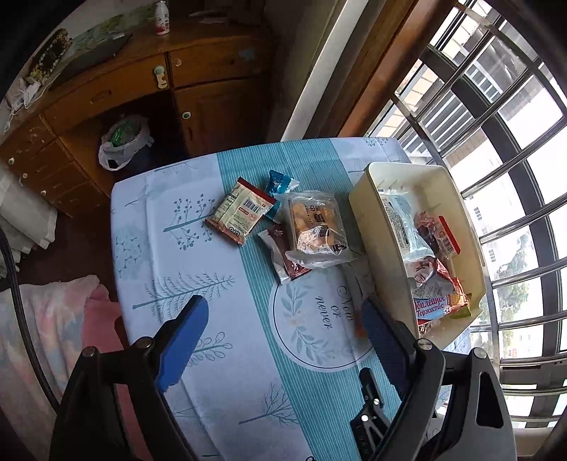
- the surface at 216,416 depth estimate (cm): 23.2
- depth of the surface at 441,346 (cm): 24.4
- distance from the surface at 413,182 to the surface at 181,215 (cm): 46.3
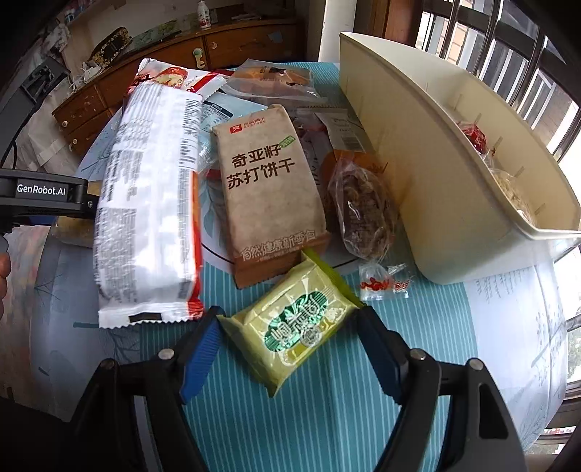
- the surface at 257,333 depth estimate (cm): 9.8
- depth of the surface at 347,289 (cm): 11.5
- distance from the surface at 223,403 to the surface at 257,333 (cm): 5.3
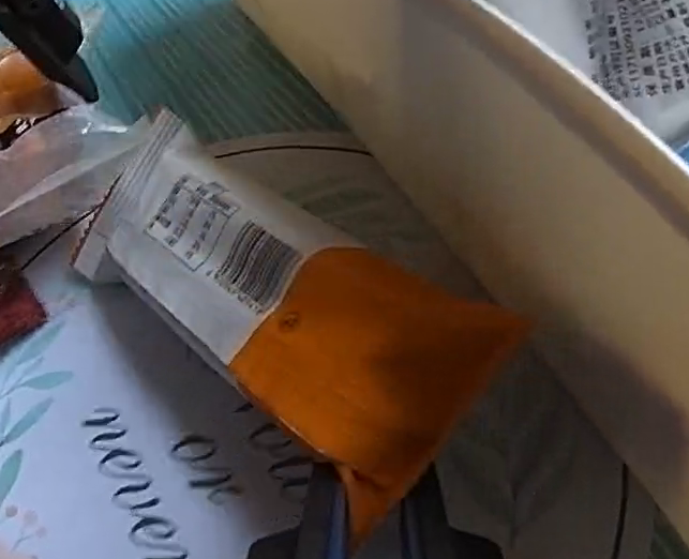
- the surface at 382,479 depth estimate (cm): 10.8
- depth of the surface at 370,438 (cm): 11.2
- distance from the surface at 589,432 to the surface at 370,438 (cm): 6.3
